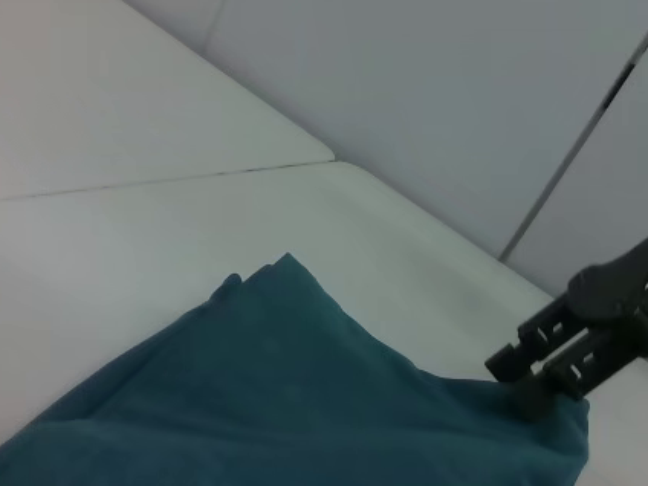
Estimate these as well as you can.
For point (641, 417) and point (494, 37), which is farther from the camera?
Point (494, 37)

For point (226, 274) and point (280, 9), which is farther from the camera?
Point (280, 9)

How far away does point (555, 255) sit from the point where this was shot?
0.80m

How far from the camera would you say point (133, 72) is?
0.81m

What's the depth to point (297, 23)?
0.89m

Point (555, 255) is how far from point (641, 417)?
0.18m

